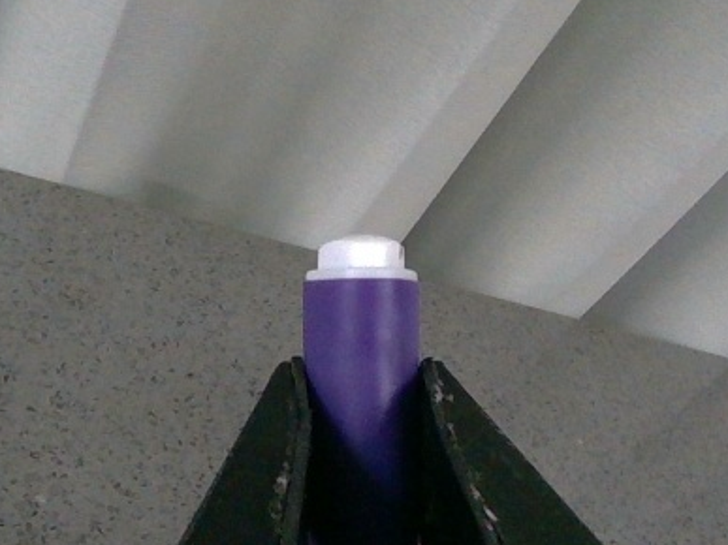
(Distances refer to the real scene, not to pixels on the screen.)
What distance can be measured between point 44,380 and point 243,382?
0.277ft

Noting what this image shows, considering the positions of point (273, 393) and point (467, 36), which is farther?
point (467, 36)

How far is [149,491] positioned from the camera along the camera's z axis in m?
0.257

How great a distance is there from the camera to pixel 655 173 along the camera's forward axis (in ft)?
1.437

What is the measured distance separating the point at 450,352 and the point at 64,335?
0.686ft

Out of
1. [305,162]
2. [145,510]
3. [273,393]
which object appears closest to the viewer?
[273,393]

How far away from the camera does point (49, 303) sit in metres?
0.291

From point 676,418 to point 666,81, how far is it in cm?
21.4

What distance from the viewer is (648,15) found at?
38.7 cm

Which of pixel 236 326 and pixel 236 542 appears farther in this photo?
pixel 236 326

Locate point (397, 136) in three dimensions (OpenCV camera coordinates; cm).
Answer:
(1.6, -6.8, 37.4)

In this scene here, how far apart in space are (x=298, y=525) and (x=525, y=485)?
0.023m

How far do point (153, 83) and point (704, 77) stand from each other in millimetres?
281

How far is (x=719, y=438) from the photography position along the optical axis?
0.503 metres

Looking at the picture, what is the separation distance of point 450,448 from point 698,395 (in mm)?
503

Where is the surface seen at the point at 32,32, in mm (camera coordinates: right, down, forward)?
(-136, -99, 292)

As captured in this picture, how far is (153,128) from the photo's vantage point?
0.353 meters

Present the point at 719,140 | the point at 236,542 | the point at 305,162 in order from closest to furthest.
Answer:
1. the point at 236,542
2. the point at 305,162
3. the point at 719,140

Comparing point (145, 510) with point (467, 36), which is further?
point (467, 36)

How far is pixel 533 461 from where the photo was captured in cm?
38.5

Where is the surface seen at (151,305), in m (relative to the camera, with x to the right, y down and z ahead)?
(-0.093, 0.014, 0.321)

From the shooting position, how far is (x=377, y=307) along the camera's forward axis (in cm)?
9.1

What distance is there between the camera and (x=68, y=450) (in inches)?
9.86
